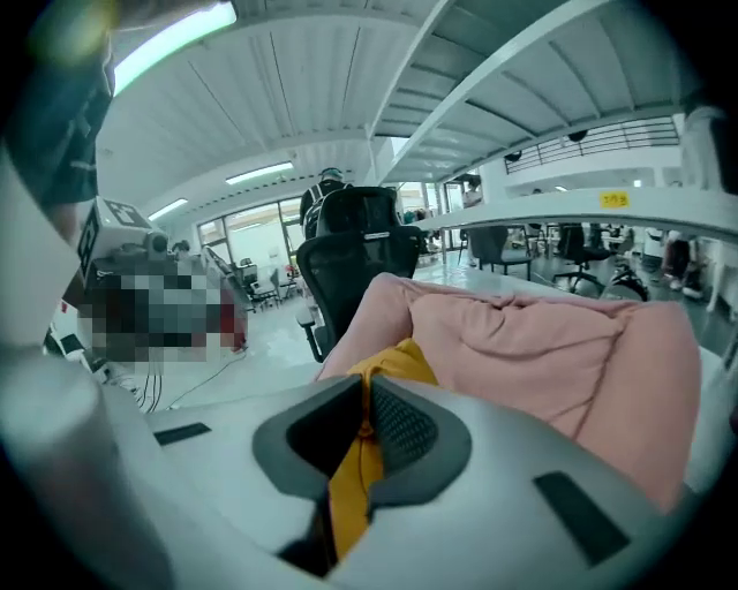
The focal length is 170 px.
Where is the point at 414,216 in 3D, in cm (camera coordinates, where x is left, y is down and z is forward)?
(-125.7, -209.5, 445.6)

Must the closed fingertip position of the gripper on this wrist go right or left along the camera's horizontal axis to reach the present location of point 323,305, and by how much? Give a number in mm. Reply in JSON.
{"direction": "left", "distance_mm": 165}

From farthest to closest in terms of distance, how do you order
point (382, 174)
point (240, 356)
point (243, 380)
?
1. point (240, 356)
2. point (243, 380)
3. point (382, 174)

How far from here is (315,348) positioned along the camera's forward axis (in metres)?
0.919

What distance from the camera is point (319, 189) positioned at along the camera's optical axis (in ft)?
3.755

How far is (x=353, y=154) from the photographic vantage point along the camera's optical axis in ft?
10.535

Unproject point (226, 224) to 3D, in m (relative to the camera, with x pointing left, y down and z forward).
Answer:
(3.973, -1.908, 3.868)

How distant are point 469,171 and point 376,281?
1255mm

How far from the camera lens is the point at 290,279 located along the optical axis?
3937mm

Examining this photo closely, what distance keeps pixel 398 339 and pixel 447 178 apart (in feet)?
4.914

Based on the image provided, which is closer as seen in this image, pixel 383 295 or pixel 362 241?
pixel 383 295

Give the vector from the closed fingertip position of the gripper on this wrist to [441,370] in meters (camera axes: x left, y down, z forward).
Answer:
(-0.143, 0.094, 0.190)

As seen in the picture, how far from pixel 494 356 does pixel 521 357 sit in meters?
0.043

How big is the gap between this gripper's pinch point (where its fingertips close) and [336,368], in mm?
288

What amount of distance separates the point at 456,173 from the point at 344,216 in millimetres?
1186

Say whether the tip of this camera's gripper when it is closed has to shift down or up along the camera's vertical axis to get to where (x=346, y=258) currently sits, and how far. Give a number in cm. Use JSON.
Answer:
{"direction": "up", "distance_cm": 16.8}

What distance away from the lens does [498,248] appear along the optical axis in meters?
1.113

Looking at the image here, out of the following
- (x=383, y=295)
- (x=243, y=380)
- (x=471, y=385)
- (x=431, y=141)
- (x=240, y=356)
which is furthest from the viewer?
(x=240, y=356)

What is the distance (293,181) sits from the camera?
393.7 centimetres

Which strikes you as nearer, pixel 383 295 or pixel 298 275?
pixel 383 295

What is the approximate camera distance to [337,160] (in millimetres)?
3366

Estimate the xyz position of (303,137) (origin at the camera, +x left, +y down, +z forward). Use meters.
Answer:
(1.033, -2.465, 2.123)

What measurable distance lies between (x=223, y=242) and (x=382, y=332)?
5.642m

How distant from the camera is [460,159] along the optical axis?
91.1 cm

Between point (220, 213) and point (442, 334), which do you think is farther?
point (220, 213)

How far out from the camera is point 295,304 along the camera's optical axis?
3.580m

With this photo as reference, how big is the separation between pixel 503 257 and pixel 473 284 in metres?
0.510
